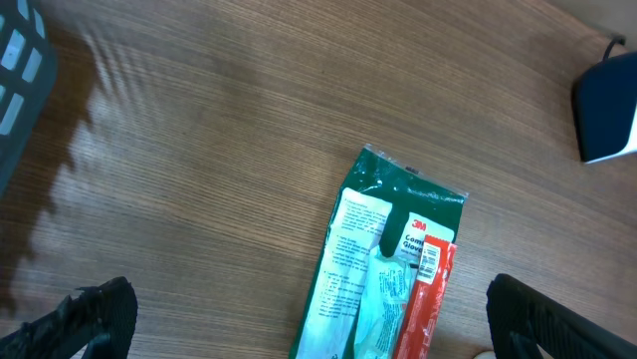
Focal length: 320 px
> In the unaltered camera image, is the small barcode label @ (430, 258) to the right or left of the gripper? Answer in JSON.
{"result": "right"}
> If a tool sits on the right side of the green packet @ (394, 207) in the camera's view and pushes it sideways, will the green packet @ (394, 207) move away from the gripper? Answer in JSON.
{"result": "no"}
> In the camera image, does the small barcode label @ (430, 258) fail to be on the gripper's right? Answer in JSON.
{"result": "no"}
